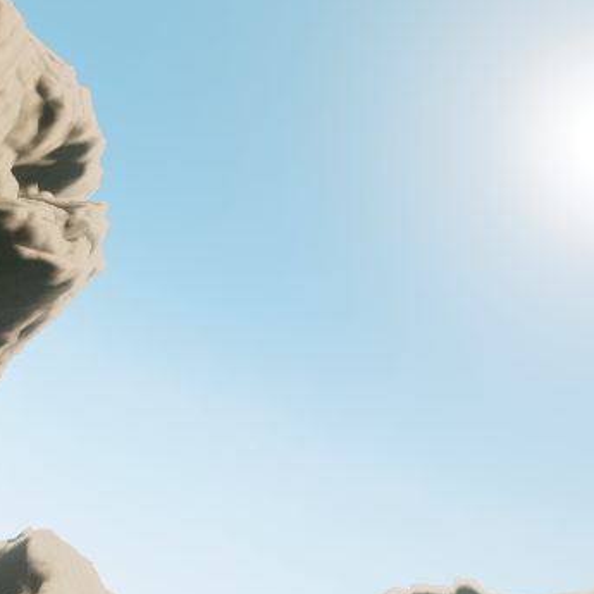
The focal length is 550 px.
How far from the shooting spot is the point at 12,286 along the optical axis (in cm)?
3109

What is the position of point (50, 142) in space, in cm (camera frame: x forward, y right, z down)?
(3168, -1547, -982)

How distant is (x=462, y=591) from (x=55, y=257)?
39.7 metres

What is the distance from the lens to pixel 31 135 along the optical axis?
30.0m

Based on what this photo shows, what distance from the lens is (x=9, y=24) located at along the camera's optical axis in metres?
24.6

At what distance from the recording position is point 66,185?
3631cm

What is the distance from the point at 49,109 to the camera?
30.4 metres

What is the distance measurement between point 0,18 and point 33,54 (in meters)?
4.62

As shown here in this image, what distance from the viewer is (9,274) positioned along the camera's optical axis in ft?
98.3

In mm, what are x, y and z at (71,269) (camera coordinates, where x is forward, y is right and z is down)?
(32783, -14122, -1843)

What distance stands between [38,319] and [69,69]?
17274 mm

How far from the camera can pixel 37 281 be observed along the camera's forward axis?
3163cm

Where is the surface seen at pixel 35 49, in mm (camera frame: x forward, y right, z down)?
(28892, -15436, -14748)

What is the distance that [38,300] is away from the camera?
111ft

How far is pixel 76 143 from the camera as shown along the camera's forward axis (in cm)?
3449
